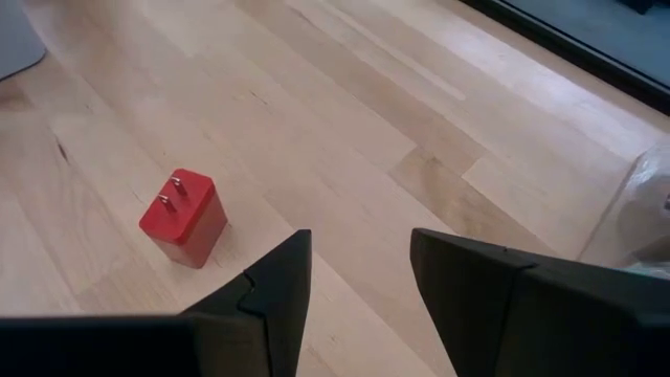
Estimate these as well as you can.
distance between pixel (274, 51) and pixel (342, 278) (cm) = 25.9
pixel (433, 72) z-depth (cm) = 37.4
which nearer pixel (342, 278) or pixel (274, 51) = pixel (342, 278)
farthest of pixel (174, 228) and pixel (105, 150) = pixel (105, 150)
